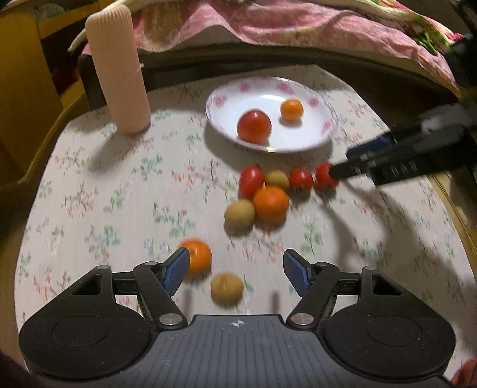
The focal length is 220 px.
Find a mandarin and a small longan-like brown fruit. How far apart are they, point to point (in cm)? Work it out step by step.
Mandarin: pixel (197, 255), depth ≈ 17.9 cm
Small longan-like brown fruit: pixel (227, 288), depth ≈ 16.8 cm
Difference across the image ≈ 3.5 cm
Depth difference = 17.9 - 16.8 = 1.1 cm
Distance = sqrt(difference across the image^2 + depth difference^2) = sqrt(3.5^2 + 1.1^2) = 3.7 cm
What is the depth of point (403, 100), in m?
0.46
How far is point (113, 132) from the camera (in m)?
0.30
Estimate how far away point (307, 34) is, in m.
0.28
